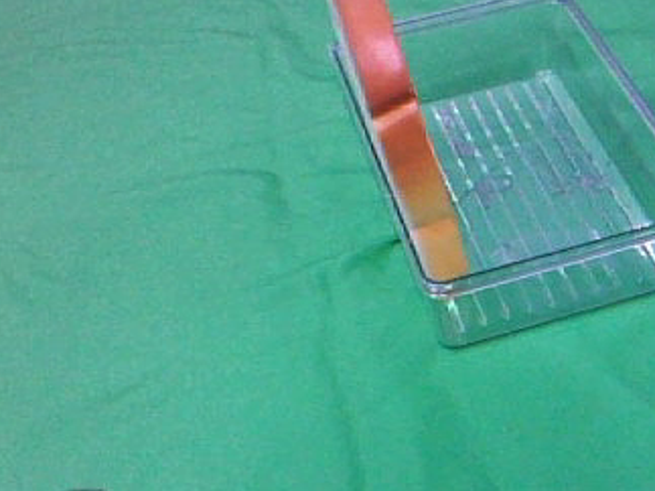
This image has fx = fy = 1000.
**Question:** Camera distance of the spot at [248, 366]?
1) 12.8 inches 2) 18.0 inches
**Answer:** 2

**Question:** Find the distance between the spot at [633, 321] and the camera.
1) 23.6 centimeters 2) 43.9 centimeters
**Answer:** 2

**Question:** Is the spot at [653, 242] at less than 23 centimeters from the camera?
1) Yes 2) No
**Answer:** 2

